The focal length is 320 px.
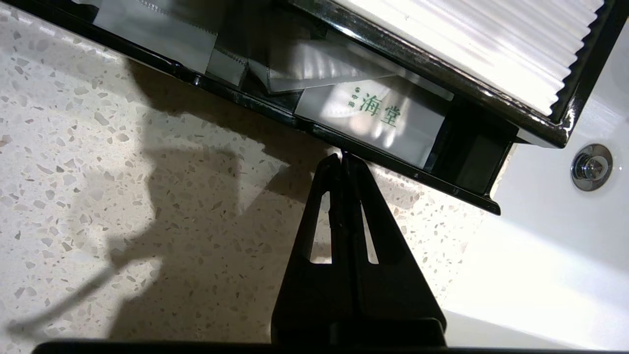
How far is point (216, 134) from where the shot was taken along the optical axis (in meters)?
0.159

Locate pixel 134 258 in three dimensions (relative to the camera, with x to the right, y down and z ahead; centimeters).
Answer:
(-9.2, 4.0, 16.1)

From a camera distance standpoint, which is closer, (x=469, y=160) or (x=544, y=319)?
(x=469, y=160)

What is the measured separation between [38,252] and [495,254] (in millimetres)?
413

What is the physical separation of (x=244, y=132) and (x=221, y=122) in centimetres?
1.2

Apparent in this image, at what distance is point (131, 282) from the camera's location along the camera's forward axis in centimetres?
16.3

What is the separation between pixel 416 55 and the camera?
0.103 meters

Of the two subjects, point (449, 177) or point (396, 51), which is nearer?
point (396, 51)

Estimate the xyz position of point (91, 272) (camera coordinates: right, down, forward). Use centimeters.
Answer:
(-11.2, 4.6, 15.8)

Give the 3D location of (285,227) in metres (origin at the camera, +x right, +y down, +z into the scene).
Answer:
(-0.016, 0.026, 0.174)

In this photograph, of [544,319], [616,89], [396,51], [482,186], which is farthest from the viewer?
[544,319]

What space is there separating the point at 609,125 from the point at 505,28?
1.294 ft

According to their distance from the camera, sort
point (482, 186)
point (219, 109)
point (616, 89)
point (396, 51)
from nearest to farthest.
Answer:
point (396, 51), point (482, 186), point (219, 109), point (616, 89)

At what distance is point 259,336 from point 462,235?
0.136 m

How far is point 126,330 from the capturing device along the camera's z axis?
0.163 meters

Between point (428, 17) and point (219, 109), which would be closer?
point (428, 17)

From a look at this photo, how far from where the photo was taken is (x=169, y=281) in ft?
0.546

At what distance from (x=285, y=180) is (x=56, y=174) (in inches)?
4.24

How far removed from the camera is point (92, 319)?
0.162m

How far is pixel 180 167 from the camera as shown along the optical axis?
6.24 inches

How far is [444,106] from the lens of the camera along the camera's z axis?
14.6 cm

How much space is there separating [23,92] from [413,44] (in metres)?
0.165

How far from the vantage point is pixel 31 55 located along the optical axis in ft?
0.455
